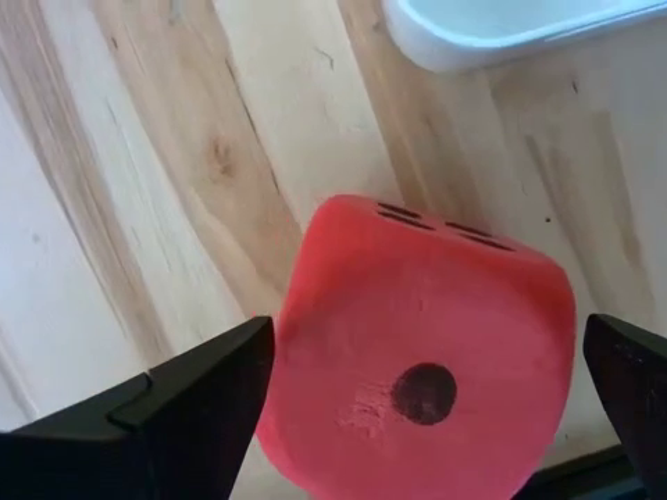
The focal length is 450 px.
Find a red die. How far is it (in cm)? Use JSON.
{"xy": [424, 359], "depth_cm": 10.8}
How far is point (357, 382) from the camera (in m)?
0.108
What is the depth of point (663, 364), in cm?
8.0
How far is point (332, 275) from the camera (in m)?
0.106
